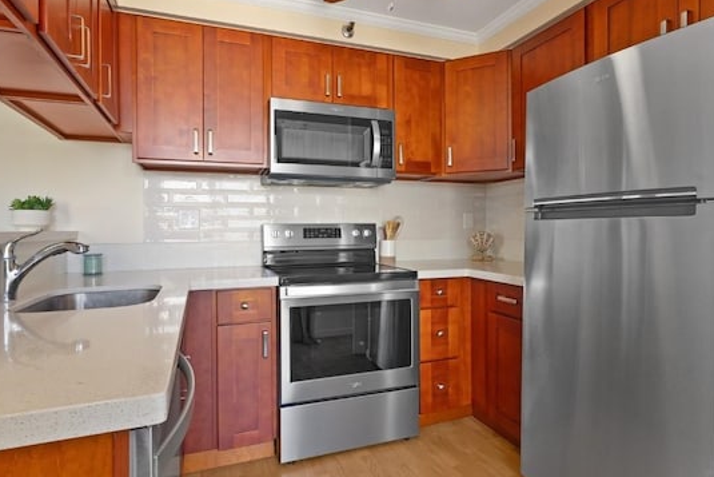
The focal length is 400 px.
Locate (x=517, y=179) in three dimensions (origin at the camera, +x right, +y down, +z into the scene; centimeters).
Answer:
(107, -40, 270)

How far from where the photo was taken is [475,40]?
2.62m

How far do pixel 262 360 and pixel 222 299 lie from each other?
1.16 feet

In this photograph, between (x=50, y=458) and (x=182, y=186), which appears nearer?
(x=50, y=458)

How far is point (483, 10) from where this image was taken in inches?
90.2

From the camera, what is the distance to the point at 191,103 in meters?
2.02

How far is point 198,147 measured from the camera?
6.66 feet

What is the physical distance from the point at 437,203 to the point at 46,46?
2346mm

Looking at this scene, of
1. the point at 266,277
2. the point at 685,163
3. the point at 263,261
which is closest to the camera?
the point at 685,163

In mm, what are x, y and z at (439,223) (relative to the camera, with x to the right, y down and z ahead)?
(592, -108, 2894)

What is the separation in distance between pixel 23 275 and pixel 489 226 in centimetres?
266

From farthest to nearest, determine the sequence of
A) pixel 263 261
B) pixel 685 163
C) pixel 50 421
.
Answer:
pixel 263 261
pixel 685 163
pixel 50 421

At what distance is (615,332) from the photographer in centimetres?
135

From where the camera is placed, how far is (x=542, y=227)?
1618 mm

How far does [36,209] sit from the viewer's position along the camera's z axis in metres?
1.88

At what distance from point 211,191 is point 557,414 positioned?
6.65ft

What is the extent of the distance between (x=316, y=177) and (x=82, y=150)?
1.26m

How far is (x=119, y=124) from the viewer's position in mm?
1895

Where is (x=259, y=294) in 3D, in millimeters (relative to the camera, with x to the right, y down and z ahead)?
(-473, 269, 1922)

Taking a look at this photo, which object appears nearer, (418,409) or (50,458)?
(50,458)

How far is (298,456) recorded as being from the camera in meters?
1.93

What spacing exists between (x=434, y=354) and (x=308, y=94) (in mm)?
1636

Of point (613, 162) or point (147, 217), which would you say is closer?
point (613, 162)
